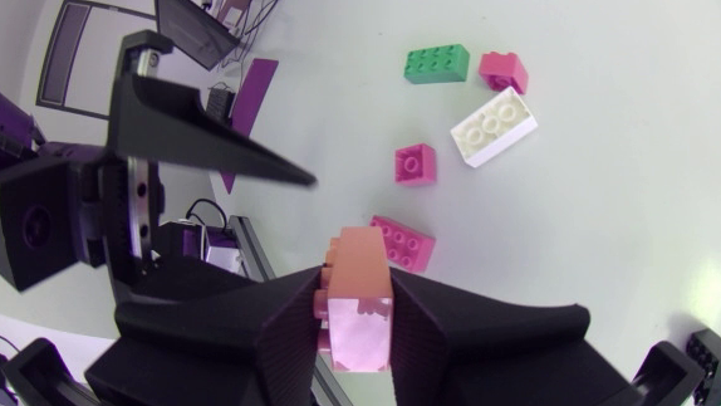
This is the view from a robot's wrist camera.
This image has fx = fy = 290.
<question>Please compare point (x=489, y=16) and point (x=233, y=0) and say which is nearer to the camera.</question>
<answer>Point (x=489, y=16), I think.</answer>
<question>Please compare point (x=526, y=319) and point (x=319, y=241) and say which is nearer to the camera.</question>
<answer>Point (x=526, y=319), I think.</answer>
<question>Please compare point (x=572, y=127) and point (x=402, y=29) and say which is nearer to the camera.</question>
<answer>Point (x=572, y=127), I think.</answer>
<question>Please report the distance between the lens and point (x=462, y=131).</question>
<answer>I'd say 21.1 centimeters.</answer>
<question>I want to know how far point (x=526, y=319) is from point (x=572, y=127).</question>
<answer>They're about 18.3 centimeters apart.</answer>
